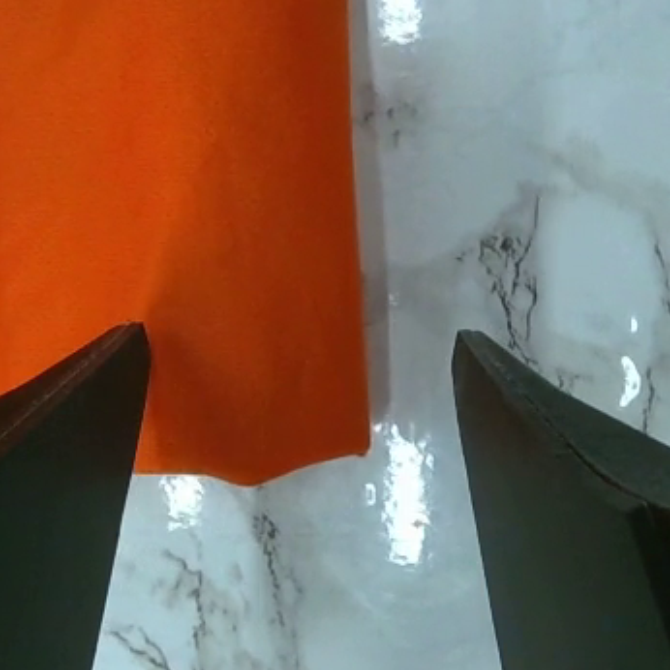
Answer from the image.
Ignoring sideways offset, the orange t-shirt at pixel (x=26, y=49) is ahead of the fingertips along the tool axis by 5.8cm.
To reach the orange t-shirt, the hand has to go left.
